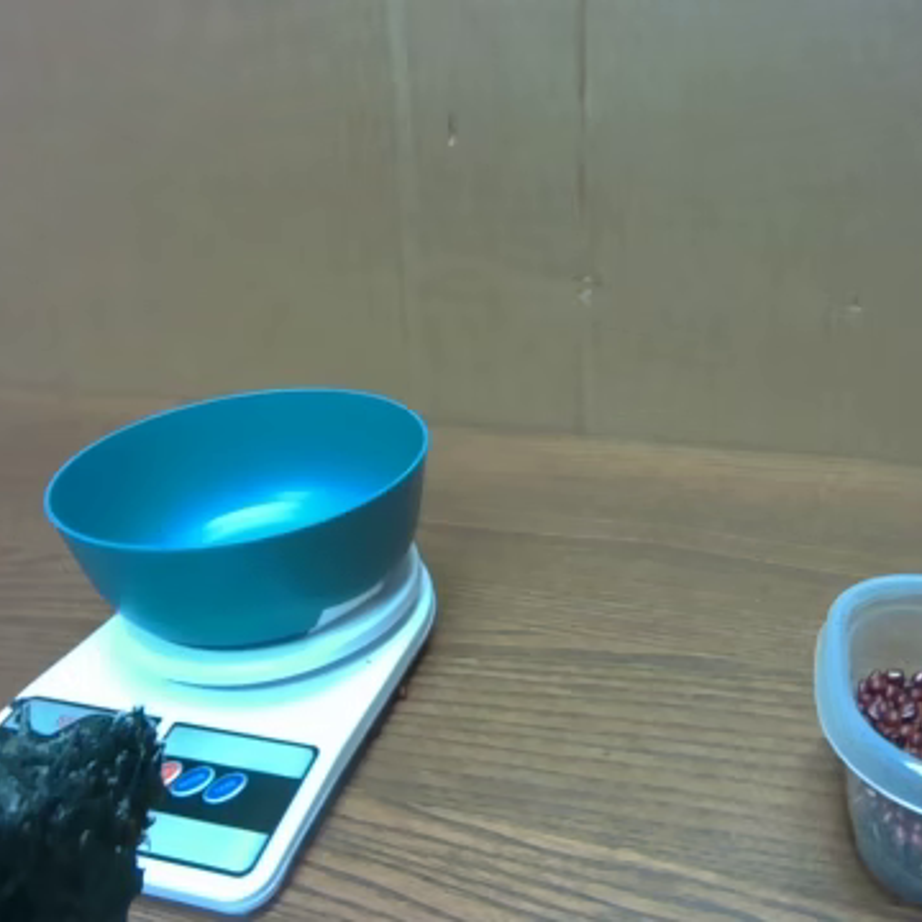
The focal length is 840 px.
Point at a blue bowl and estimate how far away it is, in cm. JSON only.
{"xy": [231, 513], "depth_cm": 45.0}
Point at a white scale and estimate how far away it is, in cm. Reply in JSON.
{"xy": [267, 713], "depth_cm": 34.1}
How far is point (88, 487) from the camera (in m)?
0.387
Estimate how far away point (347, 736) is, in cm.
33.2
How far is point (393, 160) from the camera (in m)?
0.617
